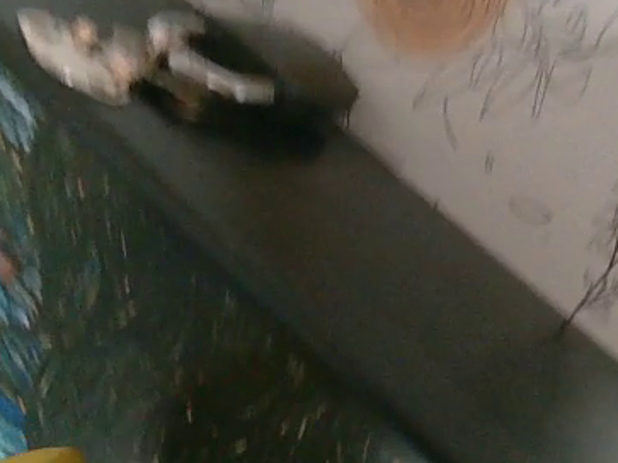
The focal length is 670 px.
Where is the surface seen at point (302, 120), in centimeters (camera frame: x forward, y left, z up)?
(15.1, 0.1, 2.5)

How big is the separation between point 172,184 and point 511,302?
7.7 cm

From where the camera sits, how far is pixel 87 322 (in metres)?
0.106

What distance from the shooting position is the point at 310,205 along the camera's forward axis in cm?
11.8

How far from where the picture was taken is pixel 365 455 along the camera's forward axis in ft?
0.276

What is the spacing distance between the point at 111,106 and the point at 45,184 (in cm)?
1.6

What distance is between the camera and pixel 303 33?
0.176m

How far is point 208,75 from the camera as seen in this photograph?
0.128 m

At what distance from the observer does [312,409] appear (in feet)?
0.287

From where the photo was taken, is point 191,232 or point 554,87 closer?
point 191,232

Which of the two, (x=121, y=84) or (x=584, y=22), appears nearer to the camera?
(x=121, y=84)

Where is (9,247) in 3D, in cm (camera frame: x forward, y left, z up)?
(11.3, 4.8, -0.3)

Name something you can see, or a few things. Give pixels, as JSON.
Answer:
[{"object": "small silver-and-black fitting", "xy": [174, 68]}]

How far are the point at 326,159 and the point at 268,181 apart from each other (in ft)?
0.102

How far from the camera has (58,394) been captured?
112mm

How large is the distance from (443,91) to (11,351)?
107 mm

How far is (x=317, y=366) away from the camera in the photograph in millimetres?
86

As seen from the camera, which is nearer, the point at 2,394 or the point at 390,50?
the point at 2,394
